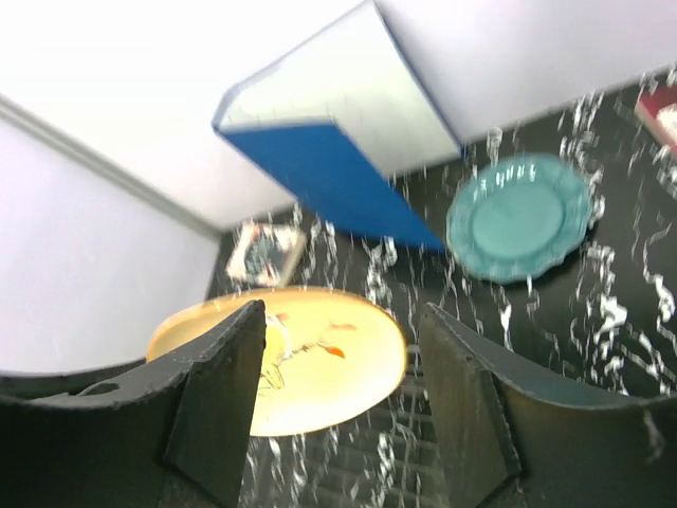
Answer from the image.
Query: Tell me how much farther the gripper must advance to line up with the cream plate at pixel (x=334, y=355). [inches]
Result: About 2.9in
